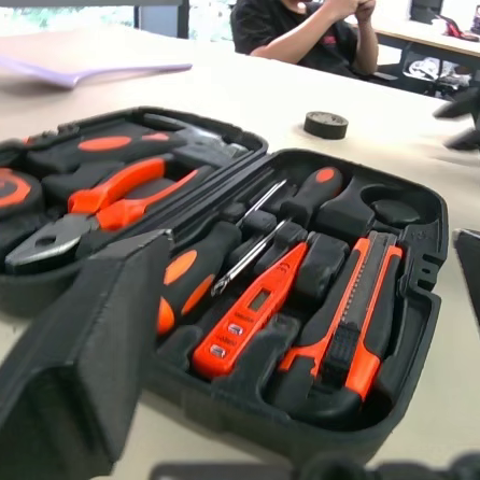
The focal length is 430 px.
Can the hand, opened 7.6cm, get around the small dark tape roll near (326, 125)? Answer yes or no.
yes

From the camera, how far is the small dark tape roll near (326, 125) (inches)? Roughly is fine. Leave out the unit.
18

